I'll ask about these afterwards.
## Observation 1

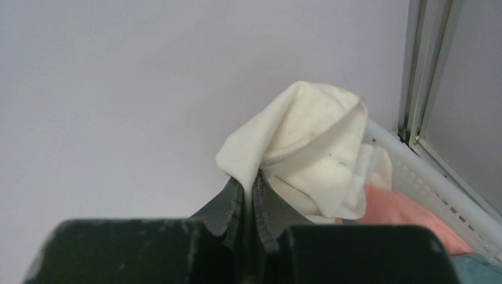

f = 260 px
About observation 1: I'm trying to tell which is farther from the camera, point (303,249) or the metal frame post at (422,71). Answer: the metal frame post at (422,71)
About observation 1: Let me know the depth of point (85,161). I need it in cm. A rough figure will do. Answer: 24 cm
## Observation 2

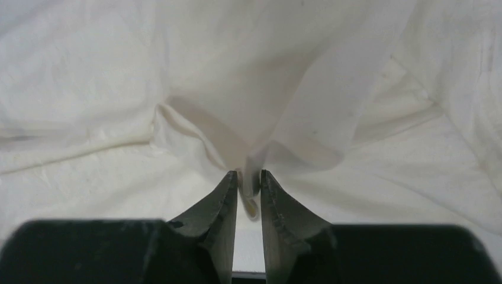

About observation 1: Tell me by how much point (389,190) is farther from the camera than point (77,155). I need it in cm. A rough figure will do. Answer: 12 cm
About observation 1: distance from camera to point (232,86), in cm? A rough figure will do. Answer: 24 cm
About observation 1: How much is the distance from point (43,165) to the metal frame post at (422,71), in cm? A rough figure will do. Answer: 43 cm
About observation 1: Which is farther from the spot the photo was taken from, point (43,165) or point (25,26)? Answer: point (43,165)
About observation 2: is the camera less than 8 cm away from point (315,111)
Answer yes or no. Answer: no
